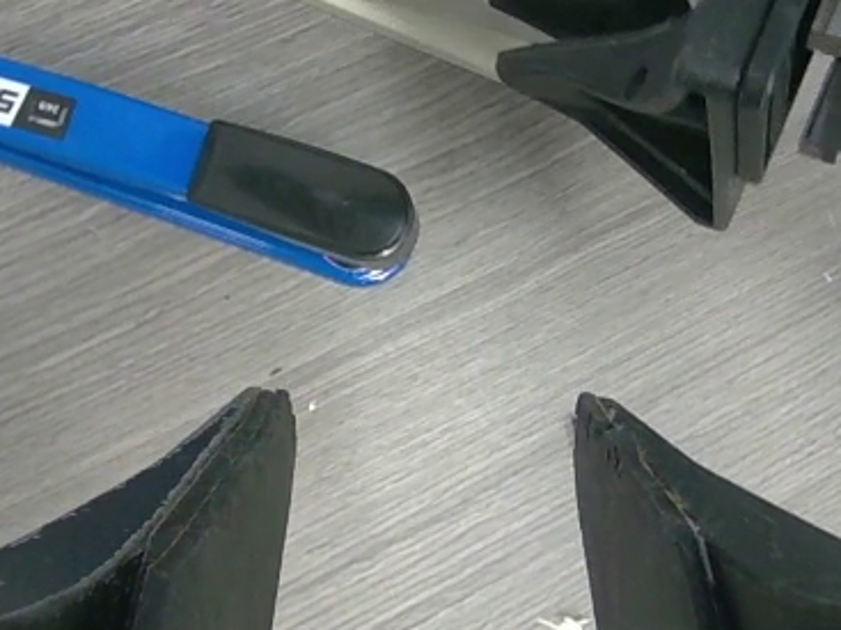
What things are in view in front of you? I can see a blue and black stapler, a black gripper-like part at the top right, and my own two dark gripper fingers.
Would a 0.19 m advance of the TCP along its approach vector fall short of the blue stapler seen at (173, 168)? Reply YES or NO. NO.
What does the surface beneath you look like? It's a grey surface with a streaky, wood-grain pattern.
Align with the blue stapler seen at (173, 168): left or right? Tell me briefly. It's left for the blue stapler seen at (173, 168).
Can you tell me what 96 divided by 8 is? 96 divided by 8 is 12.
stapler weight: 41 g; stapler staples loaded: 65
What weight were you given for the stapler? 41 g.
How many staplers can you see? Just one.
